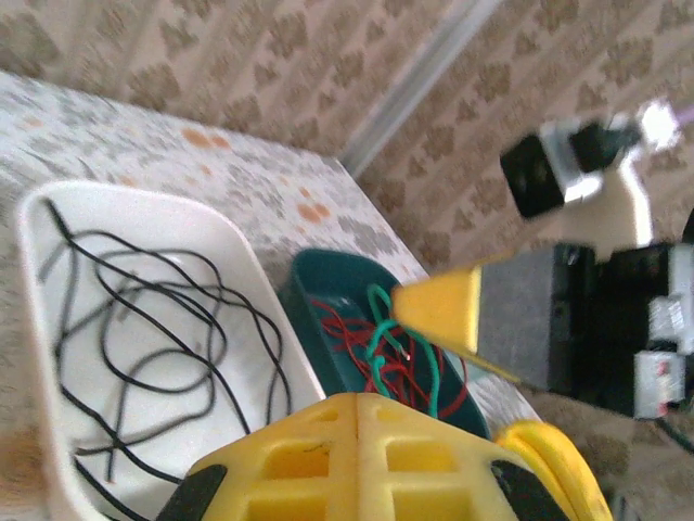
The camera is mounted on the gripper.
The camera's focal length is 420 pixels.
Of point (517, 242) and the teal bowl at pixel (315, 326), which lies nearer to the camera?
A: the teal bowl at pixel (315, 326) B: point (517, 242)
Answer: A
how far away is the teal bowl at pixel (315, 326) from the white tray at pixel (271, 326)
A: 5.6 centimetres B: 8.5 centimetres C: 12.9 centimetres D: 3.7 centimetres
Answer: D
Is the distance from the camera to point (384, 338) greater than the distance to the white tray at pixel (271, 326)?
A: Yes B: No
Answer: A
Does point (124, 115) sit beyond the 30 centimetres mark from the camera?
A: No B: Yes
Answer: B
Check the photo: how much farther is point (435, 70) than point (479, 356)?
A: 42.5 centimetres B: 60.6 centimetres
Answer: B
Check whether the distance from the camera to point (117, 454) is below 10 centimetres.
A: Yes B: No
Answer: B
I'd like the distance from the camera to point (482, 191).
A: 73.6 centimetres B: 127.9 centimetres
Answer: A
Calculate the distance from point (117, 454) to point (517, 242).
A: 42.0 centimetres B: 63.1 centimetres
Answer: B
